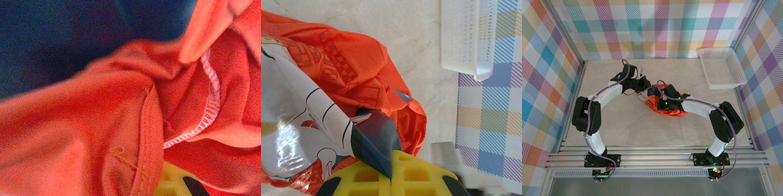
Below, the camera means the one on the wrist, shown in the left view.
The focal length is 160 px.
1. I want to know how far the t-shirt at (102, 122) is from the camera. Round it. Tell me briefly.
Depth: 9 cm.
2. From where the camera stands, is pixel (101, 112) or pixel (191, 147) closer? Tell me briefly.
pixel (101, 112)
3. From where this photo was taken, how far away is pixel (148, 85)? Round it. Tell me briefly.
Roughly 11 cm from the viewpoint.
